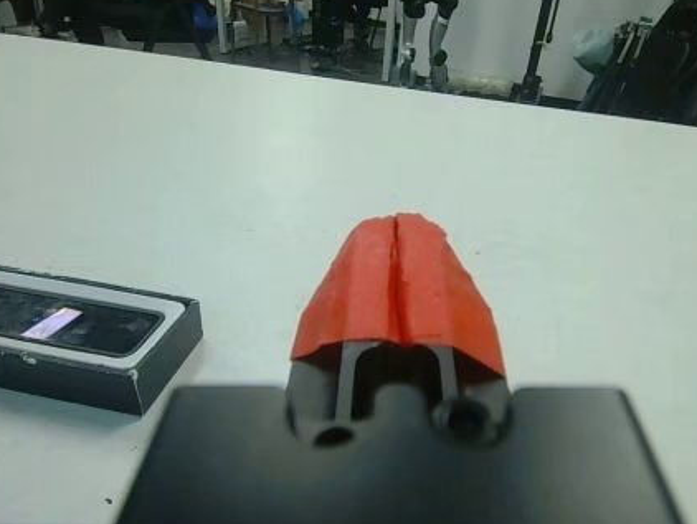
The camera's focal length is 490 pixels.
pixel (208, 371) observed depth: 21.6 cm
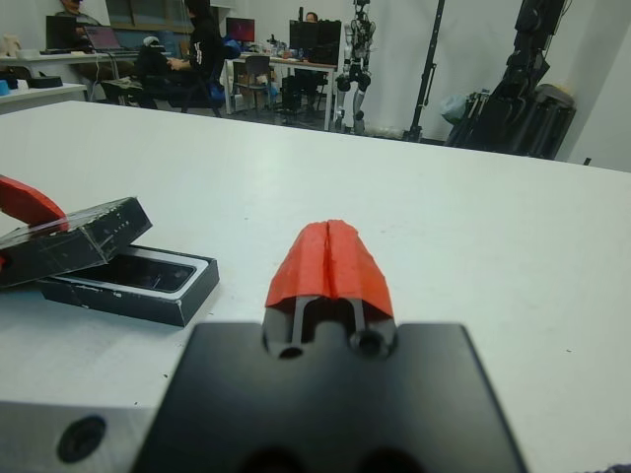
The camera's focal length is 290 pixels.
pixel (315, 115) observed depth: 332.9 cm
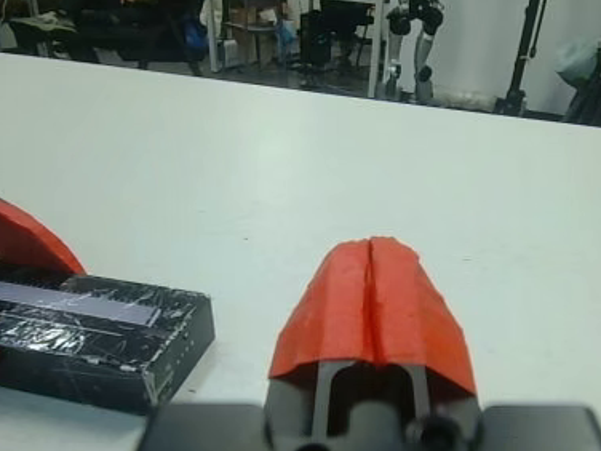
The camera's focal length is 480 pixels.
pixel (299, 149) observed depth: 48.0 cm
